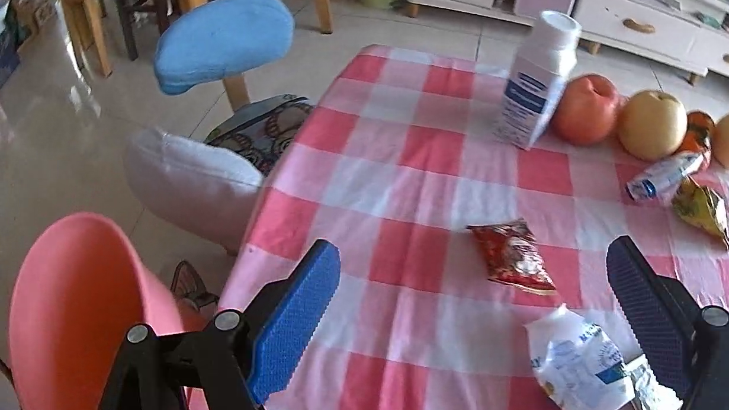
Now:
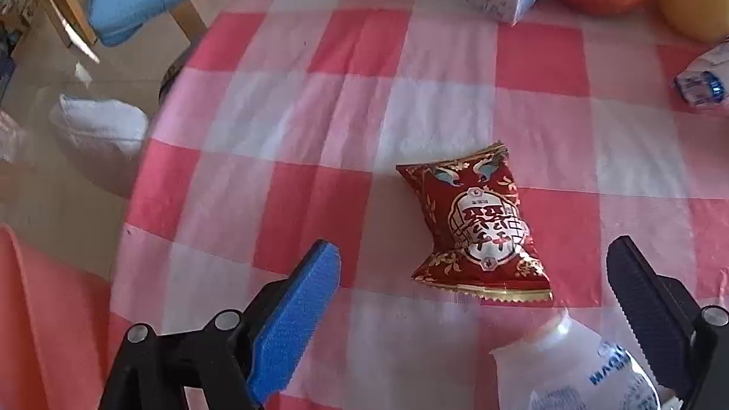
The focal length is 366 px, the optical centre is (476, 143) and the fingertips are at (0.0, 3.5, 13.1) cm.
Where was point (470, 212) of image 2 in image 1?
[515, 247]
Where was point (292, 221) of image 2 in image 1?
[396, 254]
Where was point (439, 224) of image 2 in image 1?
[496, 255]
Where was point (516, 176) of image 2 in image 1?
[534, 234]
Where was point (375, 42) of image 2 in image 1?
[442, 152]
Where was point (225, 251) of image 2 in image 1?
[347, 270]
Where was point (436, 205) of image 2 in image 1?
[495, 245]
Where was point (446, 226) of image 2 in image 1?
[501, 255]
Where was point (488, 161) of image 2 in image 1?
[518, 226]
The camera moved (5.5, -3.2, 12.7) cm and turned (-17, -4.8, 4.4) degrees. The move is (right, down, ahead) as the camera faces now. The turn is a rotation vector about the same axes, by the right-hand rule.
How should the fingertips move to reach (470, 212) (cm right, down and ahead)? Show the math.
In image 1: (515, 247)
Lens distortion: small
Corrected for the turn = (515, 247) rotated by (17, 4.8, -4.4) degrees = (548, 132)
Disparity in y = 132 - 212 = -80 px
Pixels from centre = 132 - 143 = -11 px
Depth = (focal length * move down - pixels from centre * move ahead) / disparity = (366 * (-3.2) - (-11) * 12.7) / (-80) = (-1171.2 - (-139.7)) / (-80) = -1031.5 / (-80) = 12.9 cm
Right of the camera = (x - centre x) * depth / focal length = (470 - 476) * 12.9 / 366 = -0.2 cm
Down from the camera = (y - centre y) * depth / focal length = (212 - 143) * 12.9 / 366 = 2.4 cm
Offset = (right, down, depth) - fingertips = (-0.2, 2.4, 12.9) - (0.0, 3.5, 13.1) = (-0.2, -1.1, -0.2) cm
Would closing now pinch that exact spot? maybe
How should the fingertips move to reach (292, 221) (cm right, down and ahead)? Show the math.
In image 1: (396, 254)
Lens distortion: too large to triangulate
Depth by eye: about 15.6 cm
Right of the camera: about -8.8 cm
Down from the camera: about 3.7 cm
Offset = (right, down, depth) - fingertips = (-8.8, 3.7, 15.6) - (0.0, 3.5, 13.1) = (-8.8, 0.2, 2.5) cm
Would closing now pinch that exact spot? no
